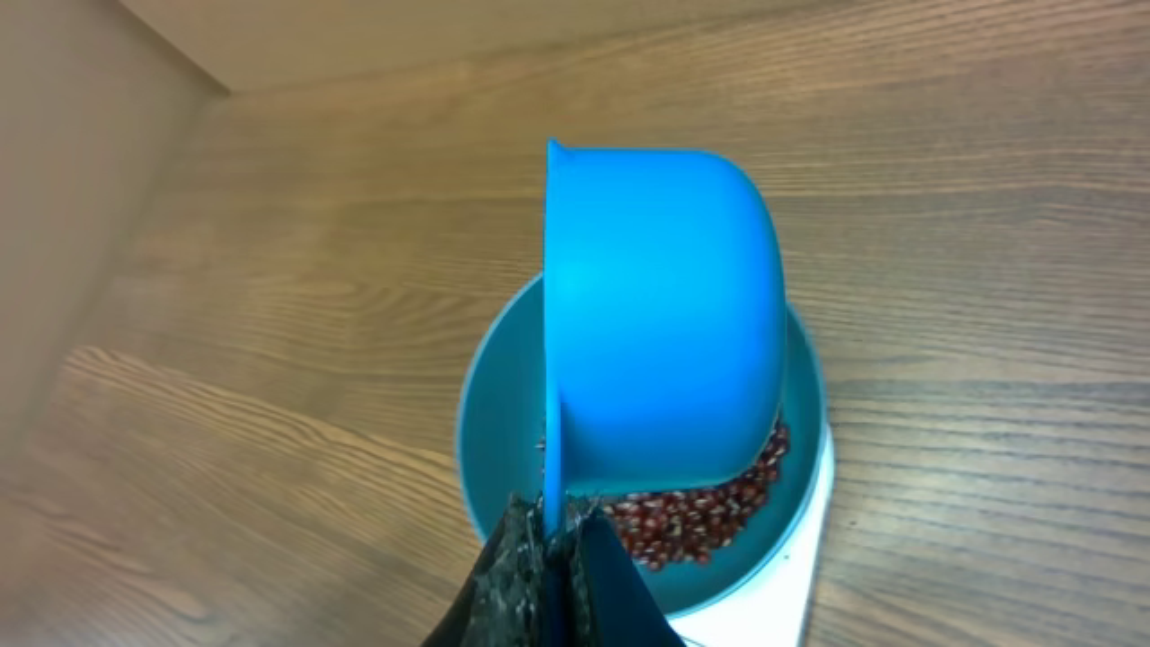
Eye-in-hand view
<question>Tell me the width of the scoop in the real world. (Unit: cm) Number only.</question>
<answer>5</answer>
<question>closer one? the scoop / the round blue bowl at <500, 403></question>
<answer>scoop</answer>
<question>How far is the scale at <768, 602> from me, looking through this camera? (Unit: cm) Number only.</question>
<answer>27</answer>
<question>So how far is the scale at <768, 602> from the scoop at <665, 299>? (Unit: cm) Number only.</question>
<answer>22</answer>
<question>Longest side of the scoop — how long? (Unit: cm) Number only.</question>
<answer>7</answer>
